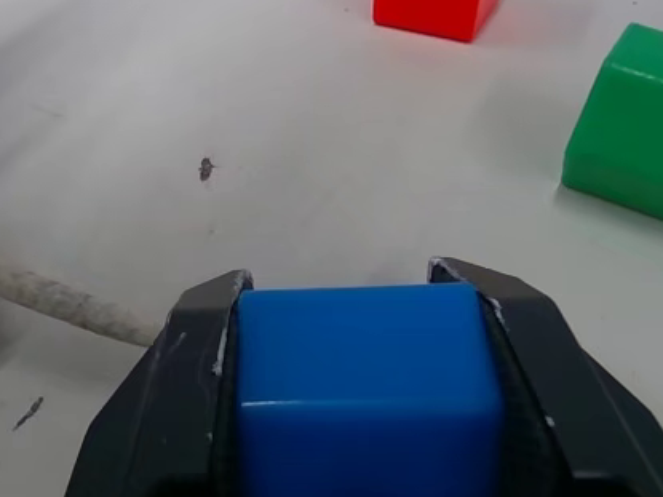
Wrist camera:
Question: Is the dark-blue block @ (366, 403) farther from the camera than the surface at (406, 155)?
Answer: Nope.

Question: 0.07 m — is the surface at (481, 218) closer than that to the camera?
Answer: Nope.

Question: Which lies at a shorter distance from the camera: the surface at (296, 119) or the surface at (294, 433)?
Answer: The surface at (294, 433), I think.

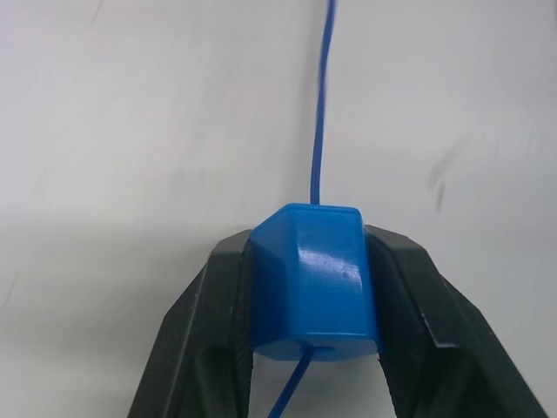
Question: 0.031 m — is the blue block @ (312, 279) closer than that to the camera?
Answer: Nope.

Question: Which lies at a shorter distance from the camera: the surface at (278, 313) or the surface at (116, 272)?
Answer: The surface at (278, 313), I think.

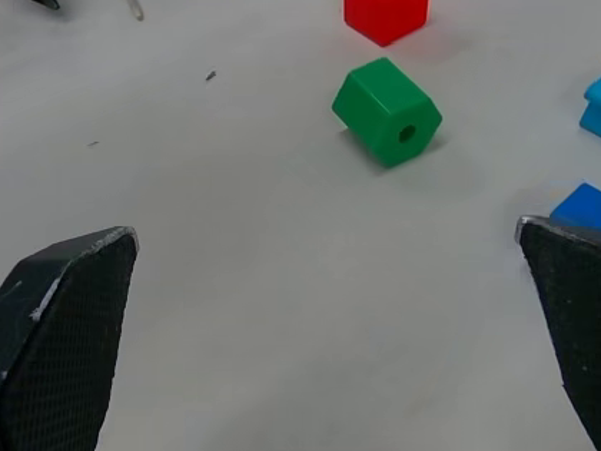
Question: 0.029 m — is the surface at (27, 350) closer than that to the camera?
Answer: Nope.

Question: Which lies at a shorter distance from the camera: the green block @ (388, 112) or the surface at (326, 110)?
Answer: The green block @ (388, 112), I think.

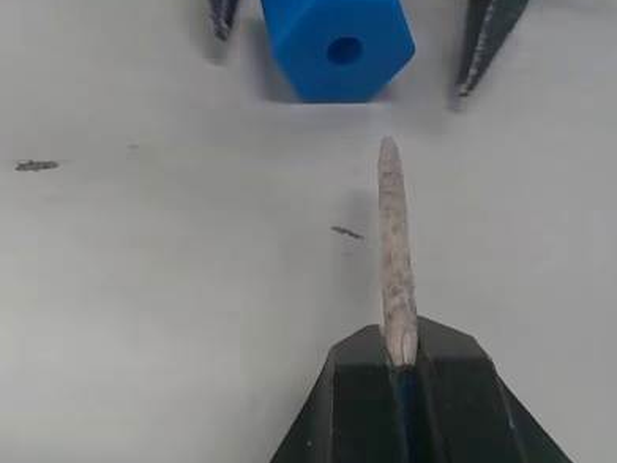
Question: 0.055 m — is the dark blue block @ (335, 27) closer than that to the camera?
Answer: Nope.

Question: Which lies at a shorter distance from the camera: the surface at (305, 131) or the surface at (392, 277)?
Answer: The surface at (392, 277), I think.

